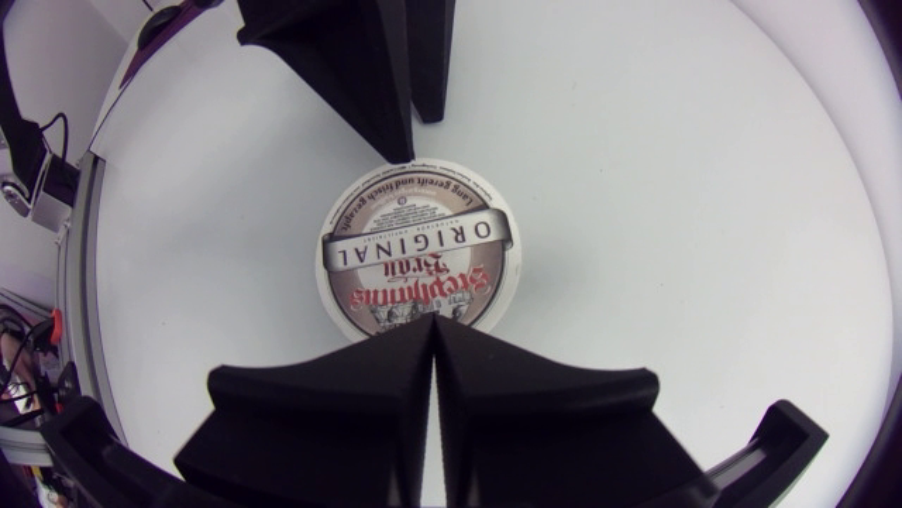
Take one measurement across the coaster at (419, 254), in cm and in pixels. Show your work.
True size ≈ 9.7 cm
Opposite edges: (317, 255), (517, 240)
Size in the image = √((517 - 317)² + (255 - 240)²) = 201 px
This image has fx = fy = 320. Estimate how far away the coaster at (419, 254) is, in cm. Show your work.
Depth = focal length × true size / size in the image = 320 × 9.7 / 201 = 15.4 cm
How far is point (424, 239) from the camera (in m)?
0.149
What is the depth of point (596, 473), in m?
0.038
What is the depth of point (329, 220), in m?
0.159
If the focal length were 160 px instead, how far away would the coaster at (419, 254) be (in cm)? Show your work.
Depth = focal length × true size / size in the image = 160 × 9.7 / 201 = 7.7 cm
